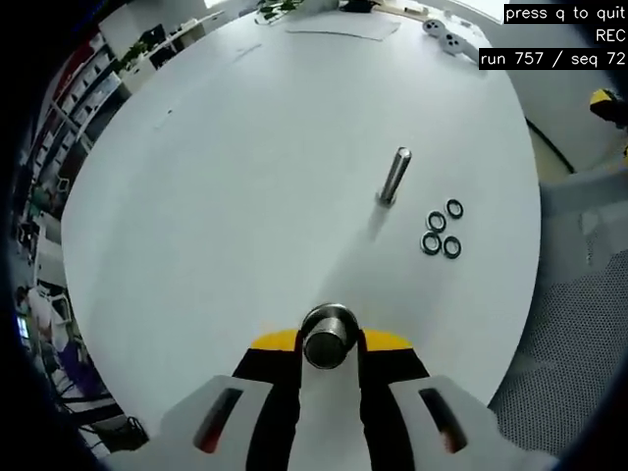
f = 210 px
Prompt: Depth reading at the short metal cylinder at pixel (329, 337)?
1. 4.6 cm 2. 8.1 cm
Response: 2. 8.1 cm

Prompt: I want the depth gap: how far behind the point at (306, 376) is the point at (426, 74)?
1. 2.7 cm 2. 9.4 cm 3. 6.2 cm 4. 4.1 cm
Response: 2. 9.4 cm

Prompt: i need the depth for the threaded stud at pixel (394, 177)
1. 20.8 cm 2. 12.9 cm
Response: 2. 12.9 cm

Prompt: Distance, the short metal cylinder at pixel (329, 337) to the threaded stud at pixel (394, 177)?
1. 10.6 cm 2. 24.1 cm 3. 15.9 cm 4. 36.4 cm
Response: 1. 10.6 cm

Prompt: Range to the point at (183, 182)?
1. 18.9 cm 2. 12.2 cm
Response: 1. 18.9 cm

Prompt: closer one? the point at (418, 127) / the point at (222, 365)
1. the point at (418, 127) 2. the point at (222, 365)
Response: 2. the point at (222, 365)

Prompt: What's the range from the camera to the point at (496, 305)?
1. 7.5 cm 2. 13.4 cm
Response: 2. 13.4 cm

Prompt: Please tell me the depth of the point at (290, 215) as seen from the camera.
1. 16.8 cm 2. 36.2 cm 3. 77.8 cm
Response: 1. 16.8 cm

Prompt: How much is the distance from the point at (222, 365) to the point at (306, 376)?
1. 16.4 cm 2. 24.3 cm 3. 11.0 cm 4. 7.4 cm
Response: 4. 7.4 cm

